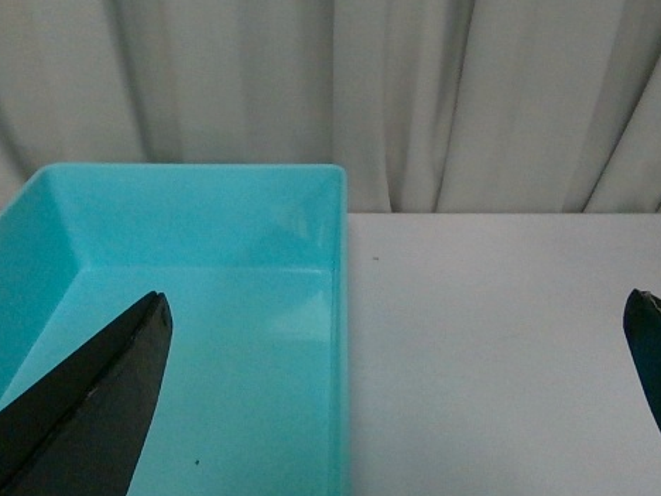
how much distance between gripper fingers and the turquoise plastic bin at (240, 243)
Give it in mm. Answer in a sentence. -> From the end effector fingertips to the turquoise plastic bin it is 389 mm.
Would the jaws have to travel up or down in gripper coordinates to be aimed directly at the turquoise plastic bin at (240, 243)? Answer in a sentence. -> In gripper coordinates, the vertical direction toward the turquoise plastic bin at (240, 243) is down.
